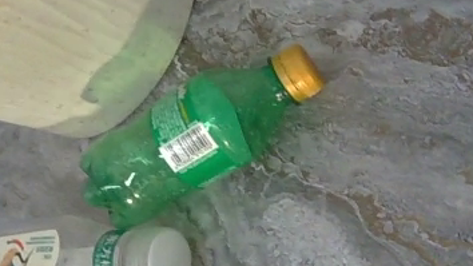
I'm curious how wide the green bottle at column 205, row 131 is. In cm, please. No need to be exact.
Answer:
Roughly 5 cm.
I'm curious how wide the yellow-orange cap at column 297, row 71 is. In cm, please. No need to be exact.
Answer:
Roughly 2 cm.
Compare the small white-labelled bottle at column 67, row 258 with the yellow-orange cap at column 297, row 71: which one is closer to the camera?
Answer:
Going with the yellow-orange cap.
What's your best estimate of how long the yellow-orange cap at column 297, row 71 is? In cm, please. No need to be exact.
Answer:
Around 3 cm, longest side.
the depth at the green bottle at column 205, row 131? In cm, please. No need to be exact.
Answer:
29 cm or so.
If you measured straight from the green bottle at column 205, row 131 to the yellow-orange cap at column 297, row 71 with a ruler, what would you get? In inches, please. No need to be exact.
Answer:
About 2 in apart.
